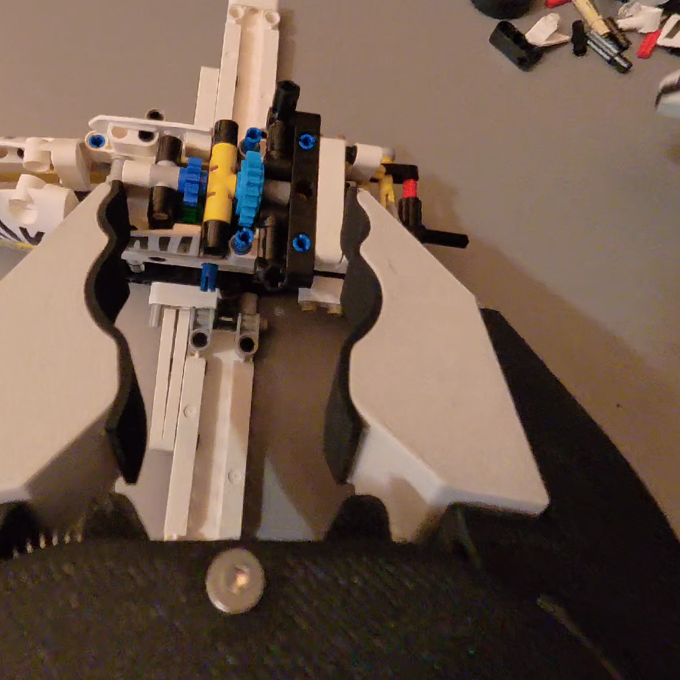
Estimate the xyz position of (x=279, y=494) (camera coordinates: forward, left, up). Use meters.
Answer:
(0.176, 0.023, -0.049)

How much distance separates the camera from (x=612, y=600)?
6.6 cm

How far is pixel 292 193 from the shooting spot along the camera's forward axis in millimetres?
134

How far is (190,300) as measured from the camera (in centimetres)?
15.9

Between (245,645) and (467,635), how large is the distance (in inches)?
0.83

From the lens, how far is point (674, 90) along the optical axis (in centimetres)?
15.5

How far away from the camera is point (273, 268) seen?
131mm

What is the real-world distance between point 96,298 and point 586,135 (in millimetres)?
211

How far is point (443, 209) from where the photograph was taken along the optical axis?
0.201 metres

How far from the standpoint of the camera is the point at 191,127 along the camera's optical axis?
130mm

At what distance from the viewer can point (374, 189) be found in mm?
191

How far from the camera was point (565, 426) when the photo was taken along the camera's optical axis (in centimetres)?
8.2

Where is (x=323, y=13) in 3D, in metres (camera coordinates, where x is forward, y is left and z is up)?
(0.207, 0.008, 0.153)

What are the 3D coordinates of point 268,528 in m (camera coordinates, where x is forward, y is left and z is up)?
(0.174, 0.027, -0.059)
